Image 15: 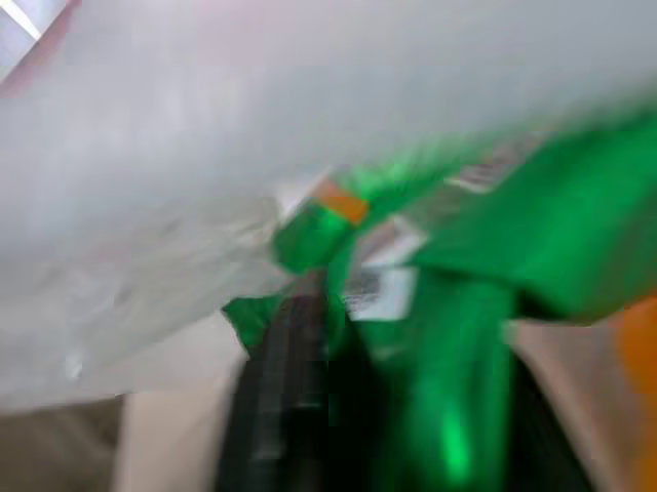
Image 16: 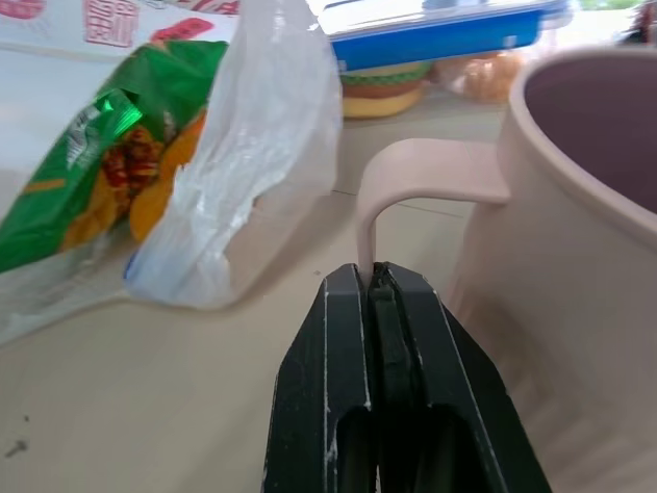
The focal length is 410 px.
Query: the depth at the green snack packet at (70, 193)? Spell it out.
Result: seven inches
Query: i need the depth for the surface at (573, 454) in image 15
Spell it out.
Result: two inches
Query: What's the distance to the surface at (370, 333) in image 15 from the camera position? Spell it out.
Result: three inches
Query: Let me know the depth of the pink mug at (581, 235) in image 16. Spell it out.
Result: three inches
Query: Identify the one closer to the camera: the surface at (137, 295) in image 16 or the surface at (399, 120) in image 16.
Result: the surface at (137, 295) in image 16
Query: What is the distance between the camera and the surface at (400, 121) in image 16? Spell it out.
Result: eleven inches
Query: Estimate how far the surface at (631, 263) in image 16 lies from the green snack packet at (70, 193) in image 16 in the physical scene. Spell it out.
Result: seven inches
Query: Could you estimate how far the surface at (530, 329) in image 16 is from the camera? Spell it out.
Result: three inches
